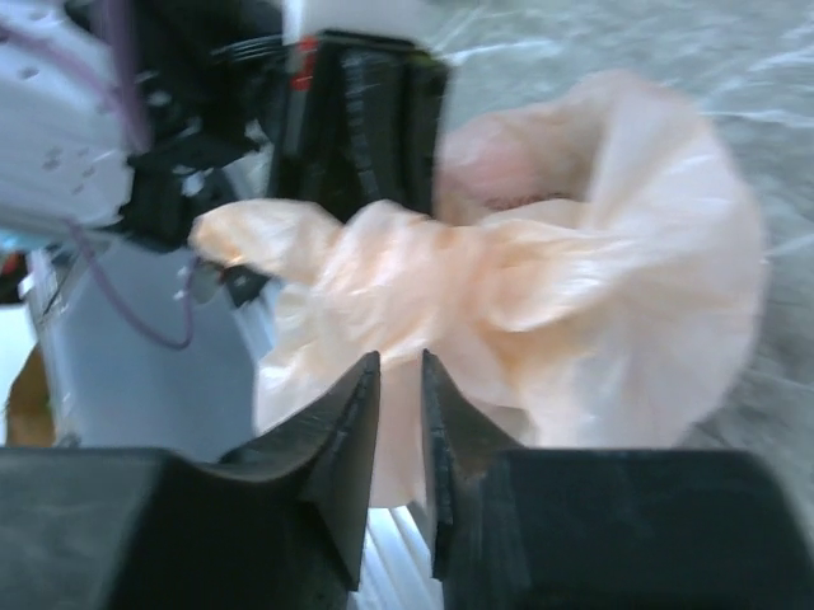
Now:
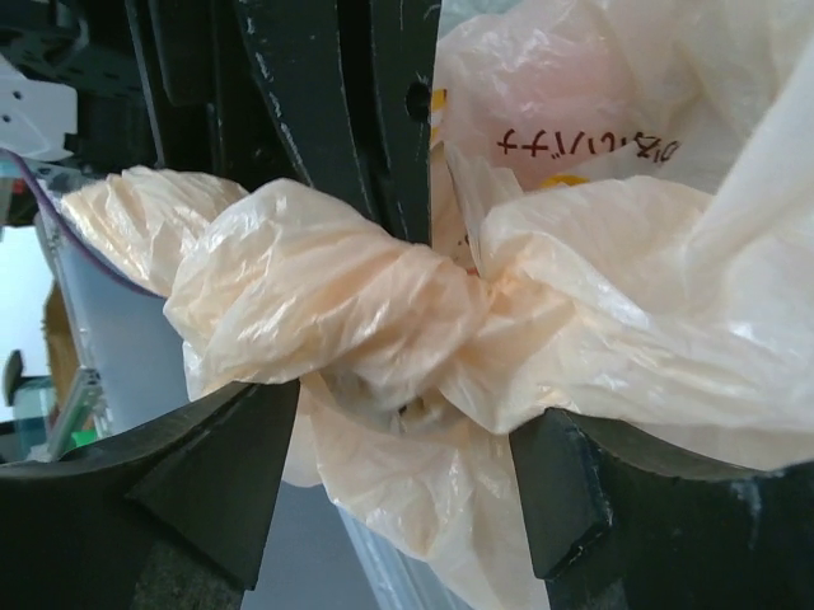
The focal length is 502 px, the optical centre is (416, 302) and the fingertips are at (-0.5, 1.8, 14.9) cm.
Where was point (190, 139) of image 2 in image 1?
[287, 186]
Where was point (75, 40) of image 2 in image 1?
[181, 130]
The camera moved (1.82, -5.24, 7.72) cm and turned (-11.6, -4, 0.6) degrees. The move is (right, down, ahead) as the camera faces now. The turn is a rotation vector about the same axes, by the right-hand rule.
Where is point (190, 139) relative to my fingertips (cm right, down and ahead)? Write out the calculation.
In image 1: (287, 186)
Lens distortion: small
Corrected for the turn = (287, 186) rotated by (11.6, 4, -0.6) degrees = (314, 76)
Parallax in x = 314 − 190 = 124 px
Pixels from centre = 314 − 416 = -102 px
Depth = (focal length × move right − pixels from centre × move ahead) / parallax = (502 × 1.82 − (-102) × 7.72) / 124 = (913.64 − (-787.44)) / 124 = 1701.08 / 124 = 13.7 cm
Right of the camera = (x − centre x) × depth / focal length = (190 − 416) × 13.7 / 502 = -6.2 cm
Down from the camera = (y − centre y) × depth / focal length = (139 − 302) × 13.7 / 502 = -4.4 cm
From the fingertips = (right, down, depth) − fingertips = (-6.2, -4.4, 13.7) − (-0.5, 1.8, 14.9) = (-5.7, -6.2, -1.2) cm
Between the fingers? no
